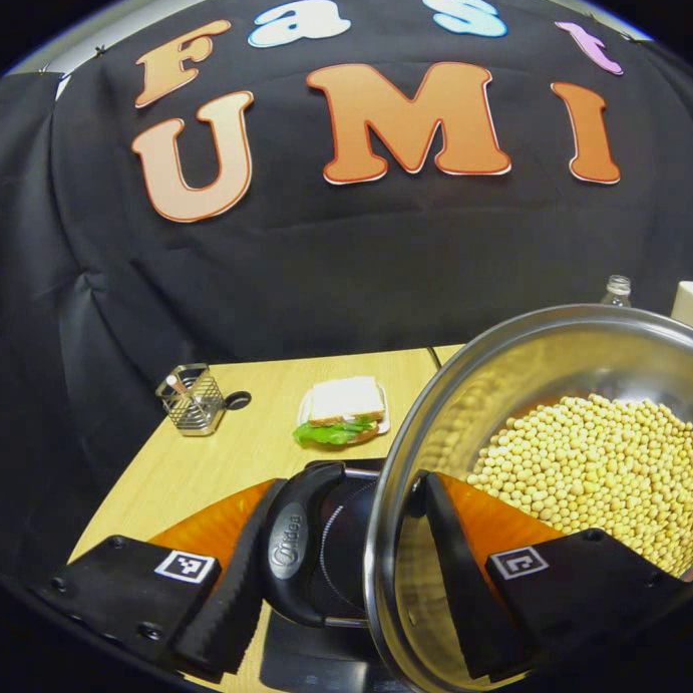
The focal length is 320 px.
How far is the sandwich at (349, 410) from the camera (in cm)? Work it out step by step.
Physical size ≈ 10.9 cm
Edge pixels: (307, 416), (384, 406)
Apparent size = √((384 - 307)² + (416 - 406)²) = 78 px
Distance = focal length × physical size / apparent size = 320 × 10.9 / 78 = 44.7 cm
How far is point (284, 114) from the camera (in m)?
0.47
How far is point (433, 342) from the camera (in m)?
0.70
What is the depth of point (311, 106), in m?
0.46
